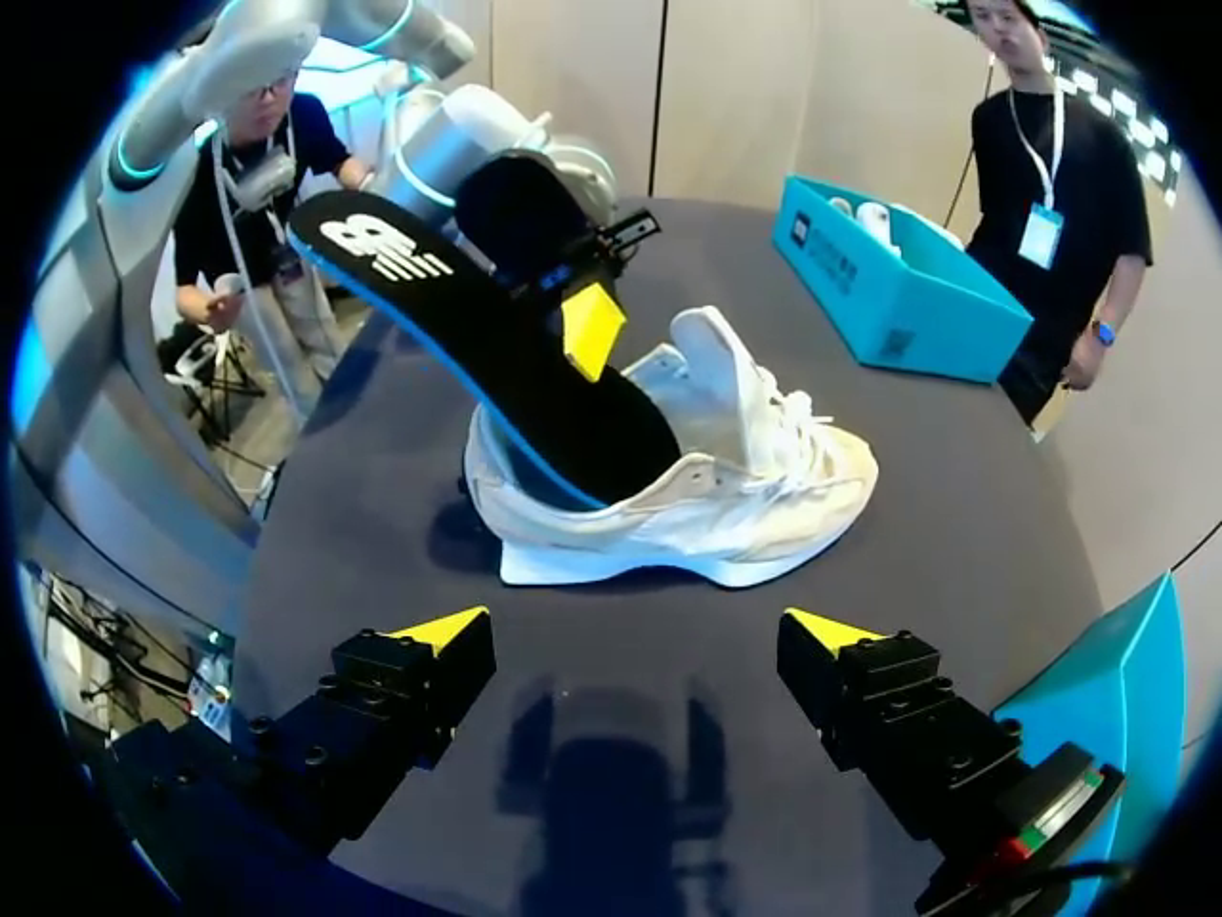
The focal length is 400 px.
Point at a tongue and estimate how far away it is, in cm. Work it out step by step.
Position in the image: (718, 362)
Opposite edges: (695, 308), (766, 475)
Size in the image = √((766 − 695)² + (475 − 308)²) = 181 px
True size ≈ 9.0 cm
Depth = focal length × true size / size in the image = 400 × 9.0 / 181 = 19.9 cm
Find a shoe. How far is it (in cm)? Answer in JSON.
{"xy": [770, 482], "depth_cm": 20.2}
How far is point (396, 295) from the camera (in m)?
0.10
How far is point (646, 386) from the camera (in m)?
0.23
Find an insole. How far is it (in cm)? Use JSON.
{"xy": [596, 438], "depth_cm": 17.7}
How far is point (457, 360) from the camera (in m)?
0.12
